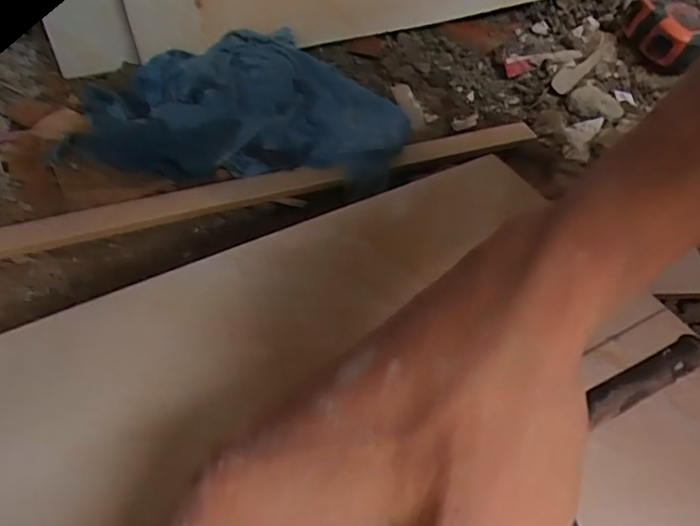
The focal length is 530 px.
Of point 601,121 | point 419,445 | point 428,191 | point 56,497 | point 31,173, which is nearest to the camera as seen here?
point 419,445

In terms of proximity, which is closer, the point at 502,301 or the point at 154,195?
the point at 502,301

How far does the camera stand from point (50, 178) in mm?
405

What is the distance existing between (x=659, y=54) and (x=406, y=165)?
35.3cm

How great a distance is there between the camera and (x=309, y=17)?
0.547 metres

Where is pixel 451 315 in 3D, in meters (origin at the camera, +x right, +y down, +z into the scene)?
(0.025, 0.013, 0.131)

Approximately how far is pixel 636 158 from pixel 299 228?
0.189m

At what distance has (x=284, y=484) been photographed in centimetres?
12.3

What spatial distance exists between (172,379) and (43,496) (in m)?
0.068

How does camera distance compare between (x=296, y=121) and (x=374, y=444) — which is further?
(x=296, y=121)

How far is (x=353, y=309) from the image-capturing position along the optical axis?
0.925ft

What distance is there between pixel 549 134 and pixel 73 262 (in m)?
0.416

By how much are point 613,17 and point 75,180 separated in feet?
2.052

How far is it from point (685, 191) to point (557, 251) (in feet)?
0.232

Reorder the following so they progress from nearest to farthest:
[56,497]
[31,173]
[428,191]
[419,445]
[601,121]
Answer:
[419,445], [56,497], [428,191], [31,173], [601,121]

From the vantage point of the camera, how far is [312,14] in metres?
0.544

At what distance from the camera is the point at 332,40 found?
561 millimetres

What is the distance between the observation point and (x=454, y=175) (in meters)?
0.356

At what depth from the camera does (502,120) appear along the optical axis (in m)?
0.520

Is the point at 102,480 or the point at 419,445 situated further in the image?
the point at 102,480

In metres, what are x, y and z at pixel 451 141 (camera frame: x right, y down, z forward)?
(0.091, -0.110, 0.479)

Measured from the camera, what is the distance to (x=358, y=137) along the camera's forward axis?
0.427 metres

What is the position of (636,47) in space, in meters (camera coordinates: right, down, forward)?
(0.333, -0.250, 0.615)
